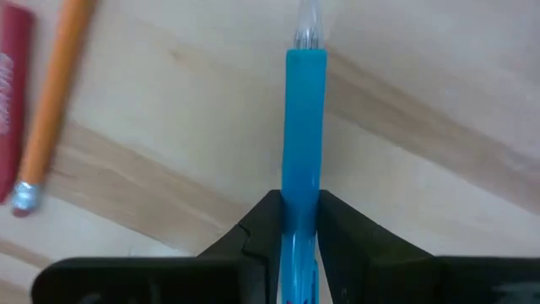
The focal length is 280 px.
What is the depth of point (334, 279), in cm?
8.1
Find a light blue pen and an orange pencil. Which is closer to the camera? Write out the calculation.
Light blue pen: pixel (303, 143), depth ≈ 9.3 cm
Orange pencil: pixel (51, 111), depth ≈ 11.3 cm
Compare the depths: 9.3 < 11.3
Closer: light blue pen
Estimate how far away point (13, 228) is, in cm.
13.5
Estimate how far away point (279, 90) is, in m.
0.11
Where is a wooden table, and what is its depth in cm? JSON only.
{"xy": [439, 101], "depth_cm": 10.8}
